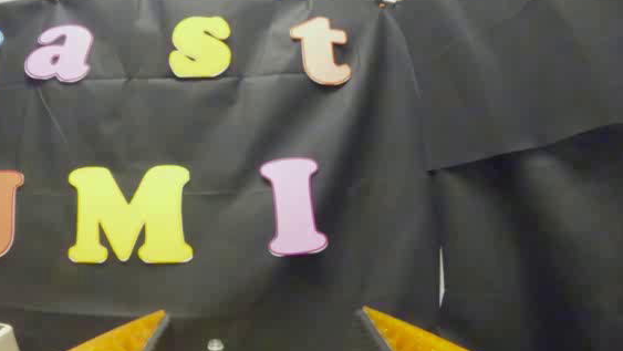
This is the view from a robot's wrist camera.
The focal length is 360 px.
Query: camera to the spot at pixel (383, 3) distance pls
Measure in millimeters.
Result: 1259 millimeters, roughly.
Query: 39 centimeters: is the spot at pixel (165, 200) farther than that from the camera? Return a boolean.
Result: True
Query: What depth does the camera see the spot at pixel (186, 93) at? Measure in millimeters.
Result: Roughly 1013 millimeters.
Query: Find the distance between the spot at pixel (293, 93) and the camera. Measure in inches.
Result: It's about 42.5 inches away.
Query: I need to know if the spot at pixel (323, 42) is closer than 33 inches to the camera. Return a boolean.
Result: False
